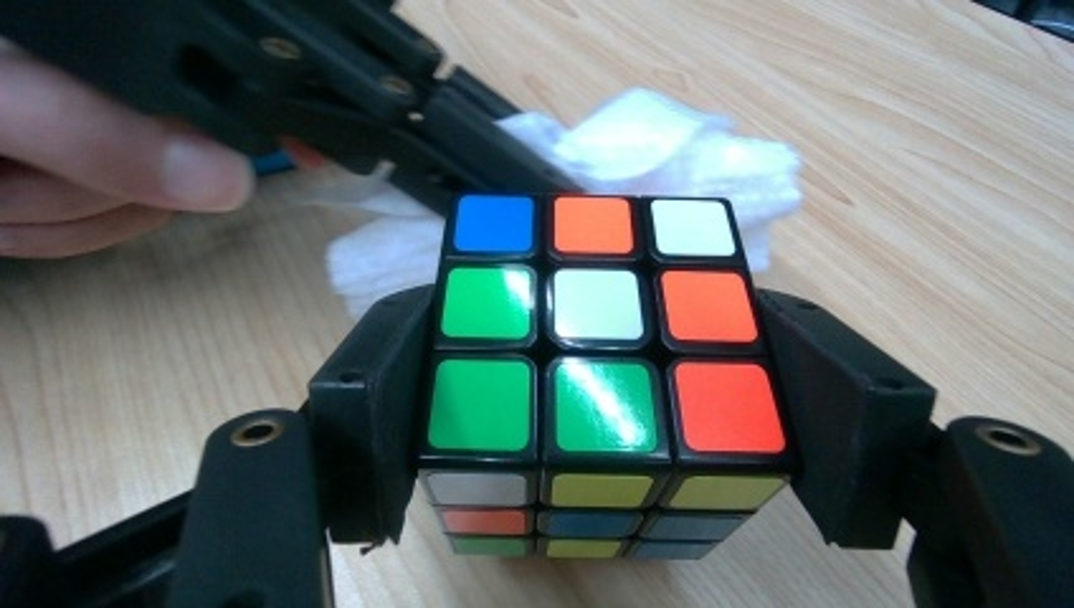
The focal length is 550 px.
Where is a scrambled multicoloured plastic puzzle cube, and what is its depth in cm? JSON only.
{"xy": [606, 447], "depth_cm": 7.0}
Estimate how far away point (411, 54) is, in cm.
12.4
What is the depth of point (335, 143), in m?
0.107
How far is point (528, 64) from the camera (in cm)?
27.0
